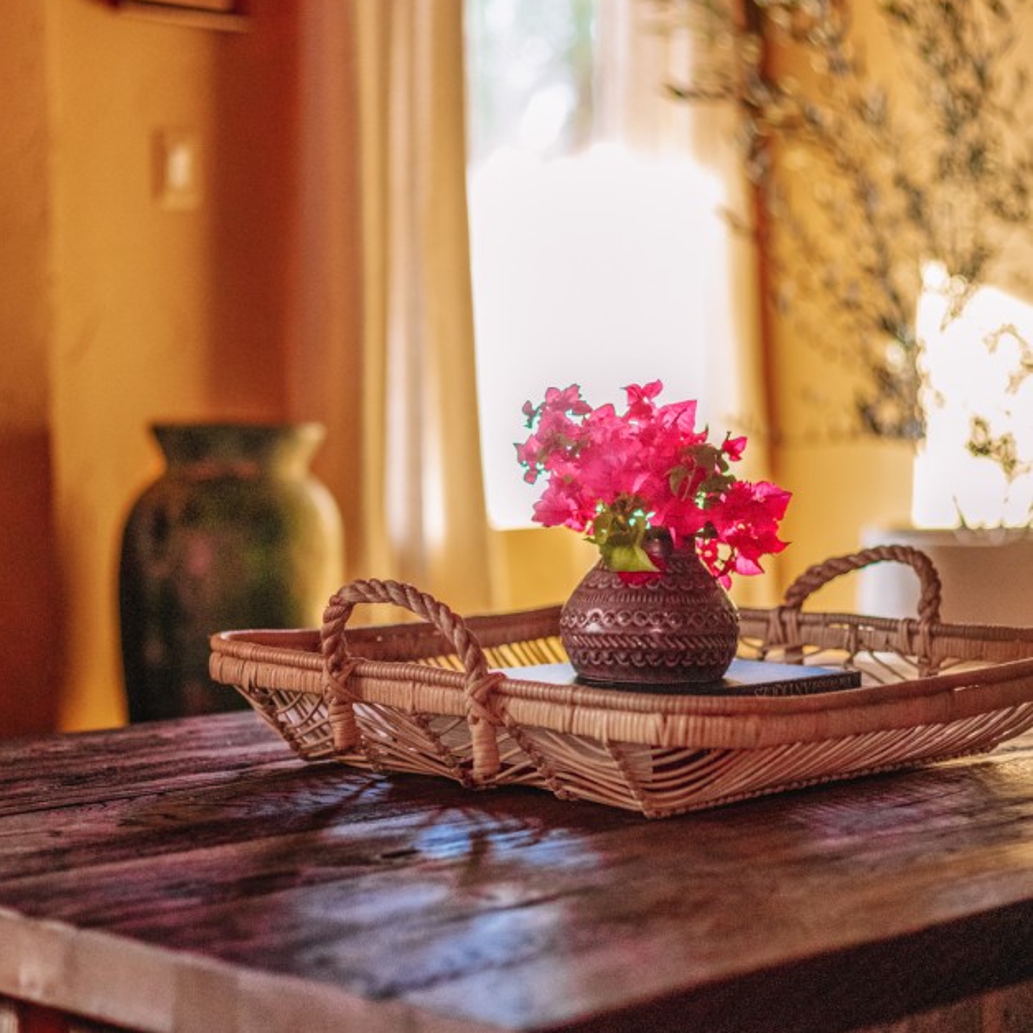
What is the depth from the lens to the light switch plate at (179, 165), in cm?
401.6
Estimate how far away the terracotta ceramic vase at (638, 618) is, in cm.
183.4
